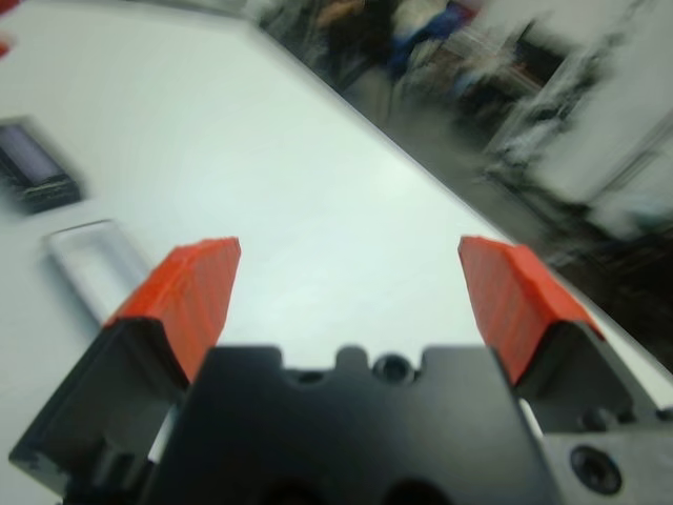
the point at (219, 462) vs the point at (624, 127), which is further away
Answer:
That would be the point at (624, 127).
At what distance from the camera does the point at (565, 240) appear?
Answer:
It's roughly 8.5 ft from the lens.
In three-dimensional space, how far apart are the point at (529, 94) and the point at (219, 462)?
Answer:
The distance is about 12.2 ft.
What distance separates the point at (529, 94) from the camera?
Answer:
The depth is 9.4 ft.
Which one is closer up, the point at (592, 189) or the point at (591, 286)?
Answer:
The point at (591, 286) is in front.
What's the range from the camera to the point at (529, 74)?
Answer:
Roughly 9.2 ft from the viewpoint.
